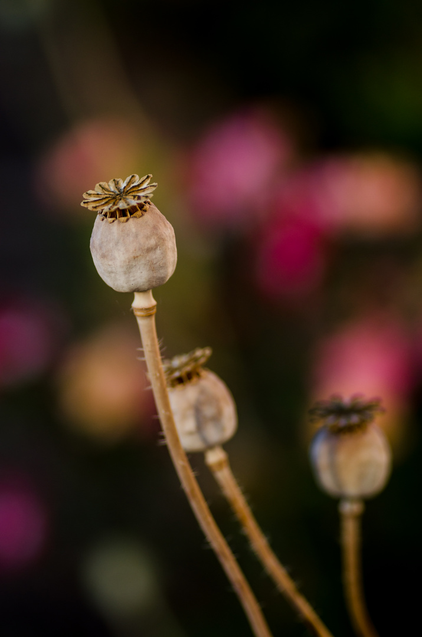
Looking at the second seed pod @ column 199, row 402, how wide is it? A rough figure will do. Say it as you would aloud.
Fourteen millimetres.
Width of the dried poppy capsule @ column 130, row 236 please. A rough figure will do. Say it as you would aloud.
Sixteen millimetres.
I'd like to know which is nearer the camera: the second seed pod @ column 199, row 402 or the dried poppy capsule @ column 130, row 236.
The dried poppy capsule.
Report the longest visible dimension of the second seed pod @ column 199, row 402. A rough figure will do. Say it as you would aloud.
Twenty-two millimetres.
